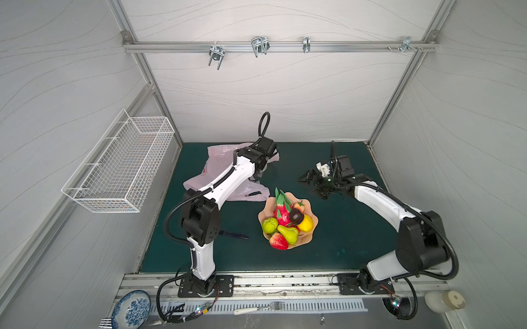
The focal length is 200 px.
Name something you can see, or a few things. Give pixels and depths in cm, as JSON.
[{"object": "green pear", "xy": [290, 234], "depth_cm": 80.4}, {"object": "red apple", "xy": [277, 240], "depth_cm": 77.0}]
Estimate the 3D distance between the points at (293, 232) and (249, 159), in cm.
38.3
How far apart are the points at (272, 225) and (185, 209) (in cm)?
40.5
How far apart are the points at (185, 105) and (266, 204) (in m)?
0.676
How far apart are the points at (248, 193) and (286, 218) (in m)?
0.193
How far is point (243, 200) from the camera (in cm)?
93.4
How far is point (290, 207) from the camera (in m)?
0.897
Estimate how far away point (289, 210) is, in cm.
84.7
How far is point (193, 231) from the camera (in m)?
0.509
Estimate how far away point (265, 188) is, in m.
0.927
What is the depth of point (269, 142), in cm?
71.5
